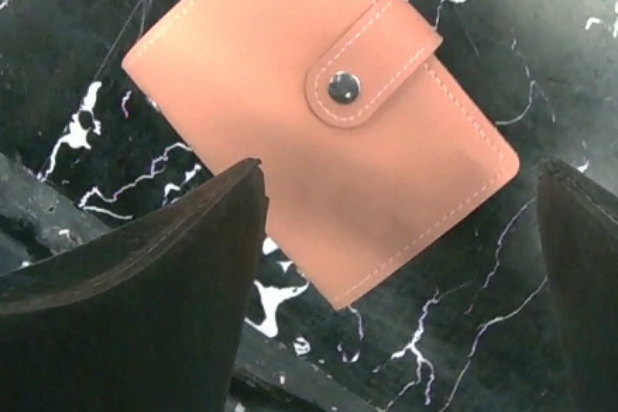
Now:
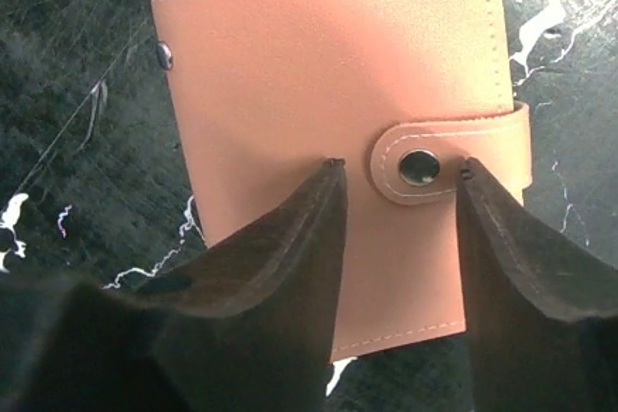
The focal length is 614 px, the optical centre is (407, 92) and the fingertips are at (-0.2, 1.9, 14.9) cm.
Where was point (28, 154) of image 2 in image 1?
[100, 50]
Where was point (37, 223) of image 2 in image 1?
[108, 106]
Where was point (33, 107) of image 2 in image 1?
[102, 13]
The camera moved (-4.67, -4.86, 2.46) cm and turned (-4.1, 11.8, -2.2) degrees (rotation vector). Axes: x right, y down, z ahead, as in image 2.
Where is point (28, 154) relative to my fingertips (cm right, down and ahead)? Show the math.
Match in image 1: (100, 50)
Lens distortion: small
Corrected for the turn = (100, 50) rotated by (4.1, -11.8, 2.2) degrees = (-80, -20)
Parallax in y = -20 - 154 = -174 px
Pixels from centre = -20 - 92 = -112 px
Depth = (focal length * move down - pixels from centre * move ahead) / parallax = (614 * (-4.86) - (-112) * 2.46) / (-174) = (-2984.04 - (-275.52)) / (-174) = -2708.52 / (-174) = 15.6 cm
Right of the camera = (x - centre x) * depth / focal length = (28 - 407) * 15.6 / 614 = -9.6 cm
Down from the camera = (y - centre y) * depth / focal length = (154 - 92) * 15.6 / 614 = 1.6 cm
Offset = (right, down, depth) - fingertips = (-9.6, 1.6, 15.6) - (-0.2, 1.9, 14.9) = (-9.4, -0.3, 0.7) cm
Would closing now pinch that exact spot? no
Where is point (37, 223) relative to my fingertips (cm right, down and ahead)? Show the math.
Match in image 1: (108, 106)
Lens distortion: small
Corrected for the turn = (108, 106) rotated by (4.1, -11.8, 2.2) degrees = (-69, 45)
Parallax in y = 45 - 223 = -178 px
Pixels from centre = 45 - 92 = -47 px
Depth = (focal length * move down - pixels from centre * move ahead) / parallax = (614 * (-4.86) - (-47) * 2.46) / (-178) = (-2984.04 - (-115.62)) / (-178) = -2868.42 / (-178) = 16.1 cm
Right of the camera = (x - centre x) * depth / focal length = (37 - 407) * 16.1 / 614 = -9.7 cm
Down from the camera = (y - centre y) * depth / focal length = (223 - 92) * 16.1 / 614 = 3.4 cm
Offset = (right, down, depth) - fingertips = (-9.7, 3.4, 16.1) - (-0.2, 1.9, 14.9) = (-9.5, 1.5, 1.2) cm
Would closing now pinch that exact spot? no
